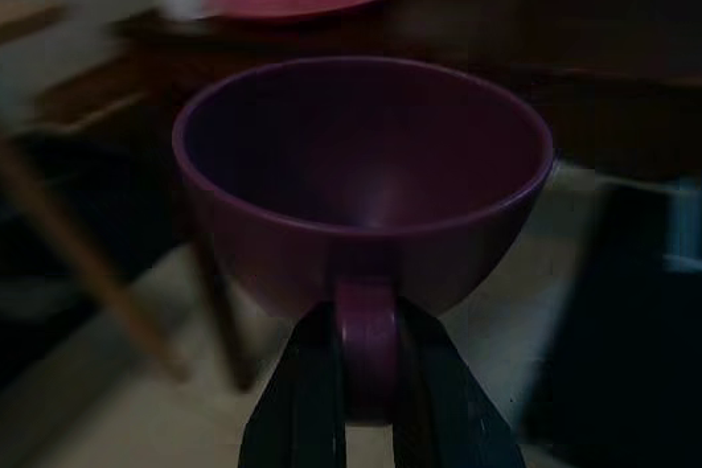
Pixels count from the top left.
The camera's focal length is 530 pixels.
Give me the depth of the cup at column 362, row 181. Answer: 177 millimetres.
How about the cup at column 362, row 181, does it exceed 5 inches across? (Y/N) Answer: N.
